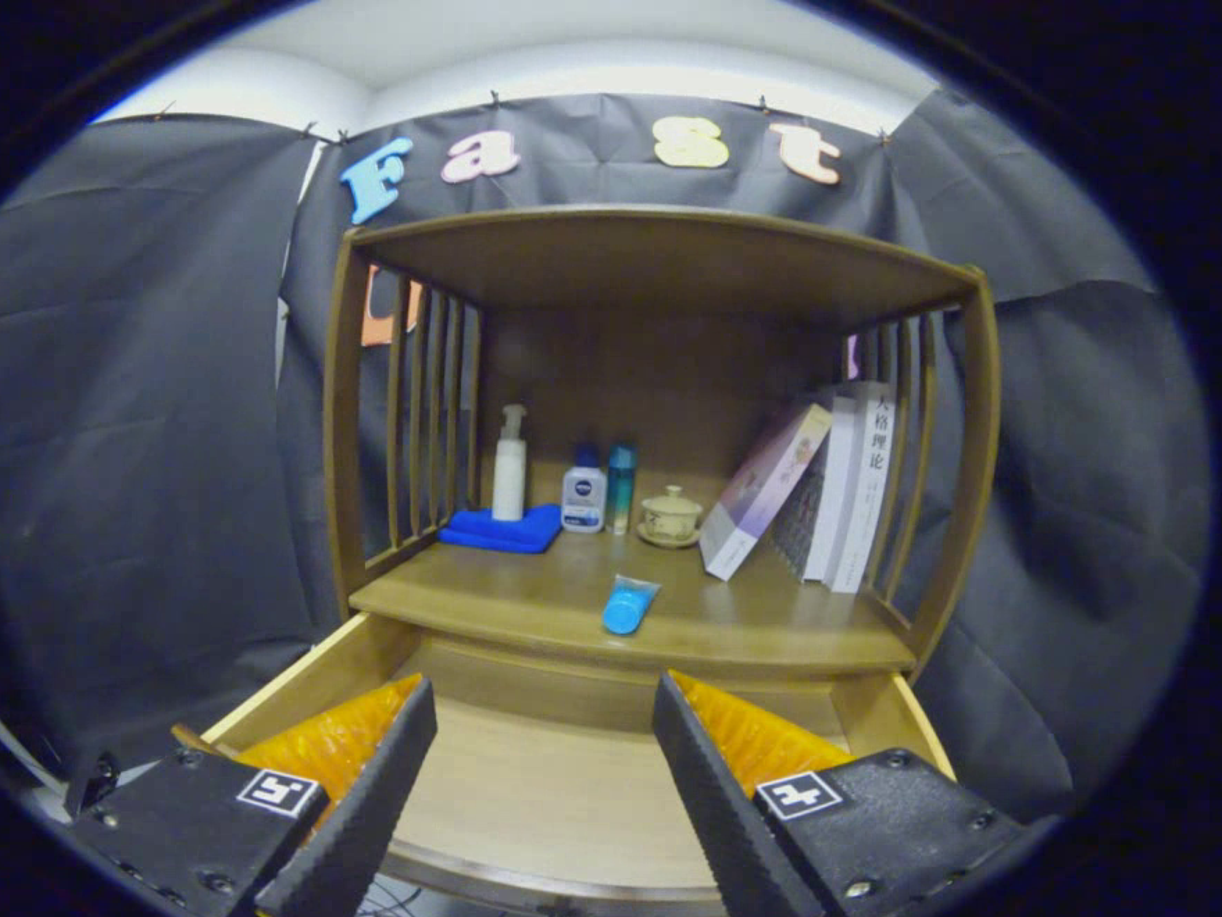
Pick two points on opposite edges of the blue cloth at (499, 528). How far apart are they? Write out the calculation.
True size: about 15.1 cm
Opposite edges: (443, 528), (560, 528)
Apparent size = 560 - 443 = 117 px
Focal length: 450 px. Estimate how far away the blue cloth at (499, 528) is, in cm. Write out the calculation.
Distance from the camera = focal length * true size / apparent size = 450 * 15.1 / 117 = 58.1 cm
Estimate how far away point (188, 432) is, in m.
0.77
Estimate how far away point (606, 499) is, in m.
0.62
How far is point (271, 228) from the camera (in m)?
0.81
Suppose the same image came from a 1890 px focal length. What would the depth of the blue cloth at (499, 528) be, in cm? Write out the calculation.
Distance from the camera = focal length * true size / apparent size = 1890 * 15.1 / 117 = 243.9 cm
